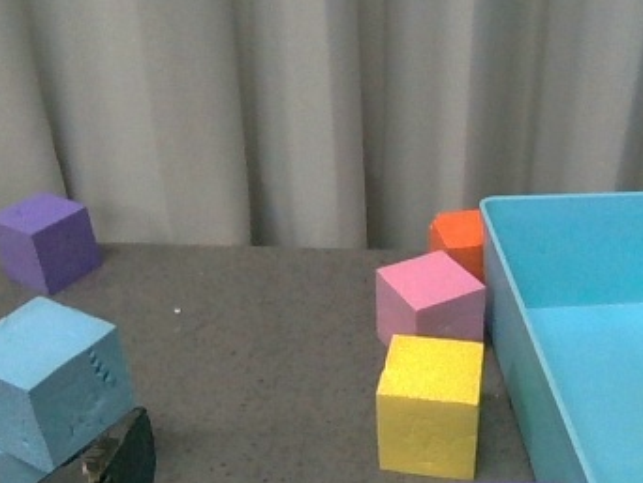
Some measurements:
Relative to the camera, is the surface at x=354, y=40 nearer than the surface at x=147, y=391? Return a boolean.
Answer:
False
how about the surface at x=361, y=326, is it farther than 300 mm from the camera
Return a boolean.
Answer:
True
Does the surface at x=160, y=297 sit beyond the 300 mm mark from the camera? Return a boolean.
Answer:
True
